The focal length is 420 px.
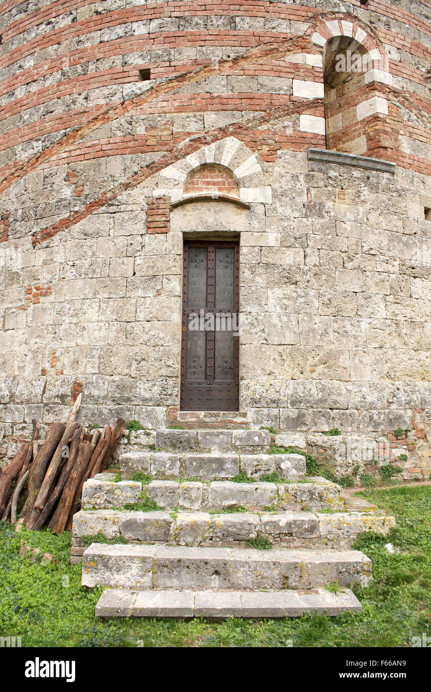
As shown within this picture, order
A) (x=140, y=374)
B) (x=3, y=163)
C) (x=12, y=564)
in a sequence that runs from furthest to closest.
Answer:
(x=3, y=163)
(x=140, y=374)
(x=12, y=564)

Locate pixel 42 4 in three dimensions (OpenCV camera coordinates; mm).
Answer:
(-2718, -5370, 6551)

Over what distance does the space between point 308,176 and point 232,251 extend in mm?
1430

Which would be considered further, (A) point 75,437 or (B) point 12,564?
(A) point 75,437

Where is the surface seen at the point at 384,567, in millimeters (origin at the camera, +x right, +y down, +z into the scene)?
(1410, 1840, 3467)

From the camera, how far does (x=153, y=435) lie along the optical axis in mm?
5102

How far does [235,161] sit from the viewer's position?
5551mm

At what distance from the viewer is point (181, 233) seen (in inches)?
217

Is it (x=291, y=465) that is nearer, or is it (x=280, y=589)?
(x=280, y=589)

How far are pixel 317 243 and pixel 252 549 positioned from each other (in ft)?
12.5

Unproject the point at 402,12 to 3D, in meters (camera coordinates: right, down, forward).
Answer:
(2.92, -5.20, 6.50)

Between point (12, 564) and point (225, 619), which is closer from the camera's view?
point (225, 619)

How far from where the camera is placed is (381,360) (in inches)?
221

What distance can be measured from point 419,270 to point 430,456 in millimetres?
2632

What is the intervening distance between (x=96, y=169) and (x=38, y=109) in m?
1.62

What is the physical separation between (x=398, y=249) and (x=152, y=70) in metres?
4.25

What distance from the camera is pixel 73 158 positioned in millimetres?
5965

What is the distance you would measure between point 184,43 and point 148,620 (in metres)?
6.69

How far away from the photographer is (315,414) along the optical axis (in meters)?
5.22

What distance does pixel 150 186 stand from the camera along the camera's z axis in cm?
559

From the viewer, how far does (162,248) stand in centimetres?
548

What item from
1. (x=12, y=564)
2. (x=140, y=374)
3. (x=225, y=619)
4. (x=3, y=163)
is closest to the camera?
(x=225, y=619)

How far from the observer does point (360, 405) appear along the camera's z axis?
5383 millimetres
